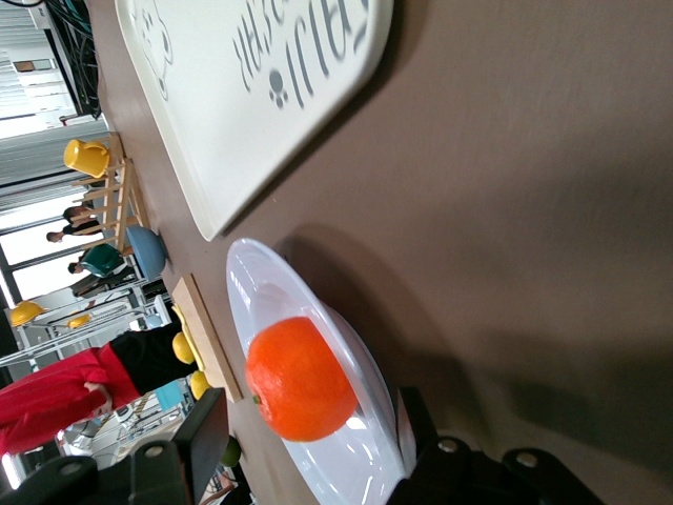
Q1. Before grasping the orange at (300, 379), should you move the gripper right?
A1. No

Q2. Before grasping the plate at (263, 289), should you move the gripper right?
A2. No

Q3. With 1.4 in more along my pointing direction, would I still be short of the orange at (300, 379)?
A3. Yes

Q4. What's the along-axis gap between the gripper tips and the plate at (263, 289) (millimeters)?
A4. Roughly 123 mm.

